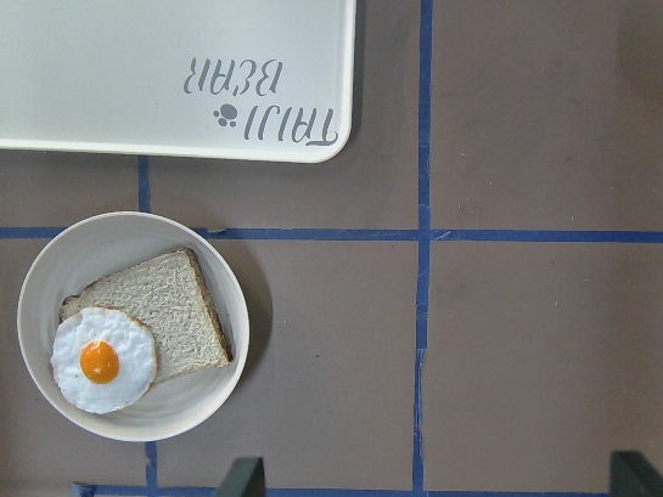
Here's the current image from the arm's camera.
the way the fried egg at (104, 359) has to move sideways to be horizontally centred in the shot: right.
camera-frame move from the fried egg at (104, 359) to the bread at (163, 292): 4.8 centimeters to the right, 5.6 centimeters up and 0.7 centimeters forward
